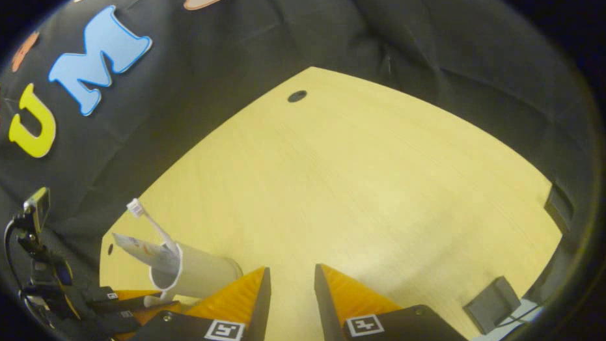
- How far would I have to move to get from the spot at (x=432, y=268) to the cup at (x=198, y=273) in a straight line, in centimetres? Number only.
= 29.5
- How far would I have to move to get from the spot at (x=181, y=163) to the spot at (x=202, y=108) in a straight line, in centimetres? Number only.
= 21.0
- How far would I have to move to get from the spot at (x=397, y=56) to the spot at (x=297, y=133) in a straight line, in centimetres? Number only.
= 47.0
